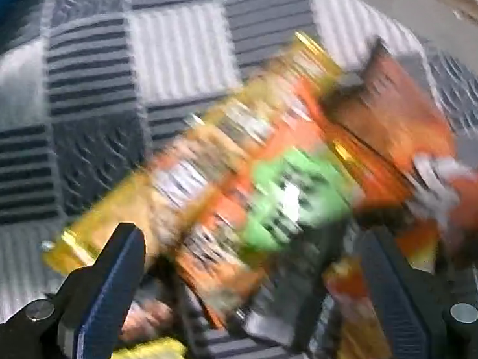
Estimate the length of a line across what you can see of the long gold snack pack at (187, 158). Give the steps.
Real size: about 3.8 cm
Edge pixels: (172, 140), (215, 191)
Size in pixels = sqrt((215 - 172)^2 + (191 - 140)^2) = 67 px
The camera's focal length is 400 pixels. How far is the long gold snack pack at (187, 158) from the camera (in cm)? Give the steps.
Depth = focal length * real size / size in pixels = 400 * 3.8 / 67 = 22.7 cm
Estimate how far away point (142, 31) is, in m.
0.300
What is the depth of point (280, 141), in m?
0.210
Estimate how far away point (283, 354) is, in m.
0.249
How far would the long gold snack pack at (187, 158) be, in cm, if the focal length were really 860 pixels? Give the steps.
Depth = focal length * real size / size in pixels = 860 * 3.8 / 67 = 48.8 cm
